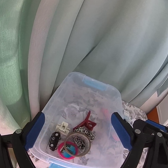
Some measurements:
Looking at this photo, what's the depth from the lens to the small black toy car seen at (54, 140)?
Its depth is about 233 mm.
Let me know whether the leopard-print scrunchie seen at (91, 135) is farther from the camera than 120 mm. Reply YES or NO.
YES
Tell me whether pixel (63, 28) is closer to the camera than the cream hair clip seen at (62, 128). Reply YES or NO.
YES
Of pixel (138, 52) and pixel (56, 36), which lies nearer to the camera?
Pixel (56, 36) is closest.
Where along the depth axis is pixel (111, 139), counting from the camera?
It's about 319 mm away.
